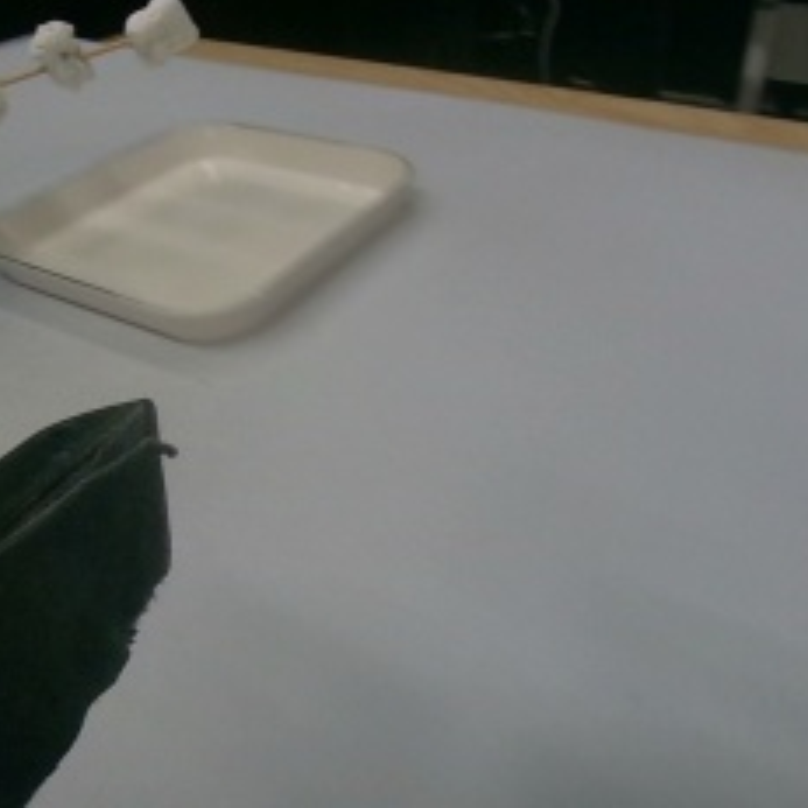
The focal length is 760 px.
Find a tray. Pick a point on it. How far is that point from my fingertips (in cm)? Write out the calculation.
Where the fingertips would meet: at (517, 432), depth ≈ 11.2 cm
Tray: at (187, 236), depth ≈ 34.5 cm
Ahead = object depth − fingertip depth = 34.5 − 11.2 = 23.3 cm
Right of the fingertips ≈ -13.2 cm
Down from the fingertips ≈ -7.5 cm
Total distance = √(ahead² + right² + down²) = √(23.3² + (-13.2)² + (-7.5)²) = 27.8 cm
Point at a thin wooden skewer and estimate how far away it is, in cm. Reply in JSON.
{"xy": [106, 47], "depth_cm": 58.2}
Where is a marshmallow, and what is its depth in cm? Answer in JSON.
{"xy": [57, 57], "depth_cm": 28.4}
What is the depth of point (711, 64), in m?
1.668
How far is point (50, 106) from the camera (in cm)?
49.5
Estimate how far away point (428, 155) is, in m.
0.408
